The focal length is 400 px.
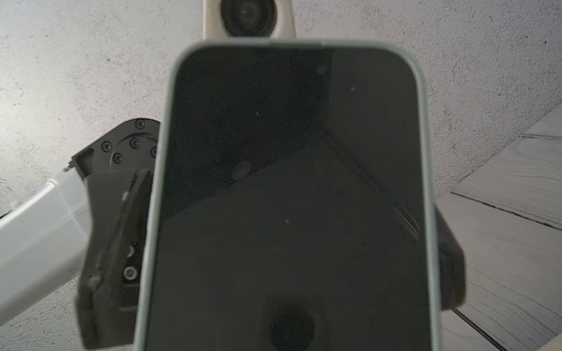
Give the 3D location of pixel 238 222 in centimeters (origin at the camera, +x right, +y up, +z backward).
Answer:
(-0.9, -1.0, -8.7)

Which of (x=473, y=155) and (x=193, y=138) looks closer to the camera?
(x=193, y=138)

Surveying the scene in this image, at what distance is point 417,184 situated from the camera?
0.294 ft

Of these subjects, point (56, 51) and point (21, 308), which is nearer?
point (21, 308)

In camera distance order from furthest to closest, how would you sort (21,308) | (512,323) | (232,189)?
1. (512,323)
2. (21,308)
3. (232,189)

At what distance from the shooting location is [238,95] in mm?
96

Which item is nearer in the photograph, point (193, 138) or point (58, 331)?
point (193, 138)

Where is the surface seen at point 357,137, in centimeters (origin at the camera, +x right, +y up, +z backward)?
(1.8, 0.8, -9.3)

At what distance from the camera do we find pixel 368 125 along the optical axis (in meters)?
0.09

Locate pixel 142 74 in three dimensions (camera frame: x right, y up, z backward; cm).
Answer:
(-19.4, 12.9, -57.6)

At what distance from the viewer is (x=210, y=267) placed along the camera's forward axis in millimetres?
84

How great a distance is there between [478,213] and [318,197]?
548 millimetres

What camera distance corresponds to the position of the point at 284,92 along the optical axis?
9.6 centimetres

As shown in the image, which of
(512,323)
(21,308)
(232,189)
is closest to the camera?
(232,189)

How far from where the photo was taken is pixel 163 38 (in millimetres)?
576

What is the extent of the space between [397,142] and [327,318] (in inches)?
1.58

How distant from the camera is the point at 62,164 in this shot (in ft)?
1.89

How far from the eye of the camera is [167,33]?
22.69 inches

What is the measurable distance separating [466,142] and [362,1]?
242 mm

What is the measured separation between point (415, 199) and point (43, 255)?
0.795 ft

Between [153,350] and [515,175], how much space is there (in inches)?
23.59

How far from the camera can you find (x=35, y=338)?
59.4 cm
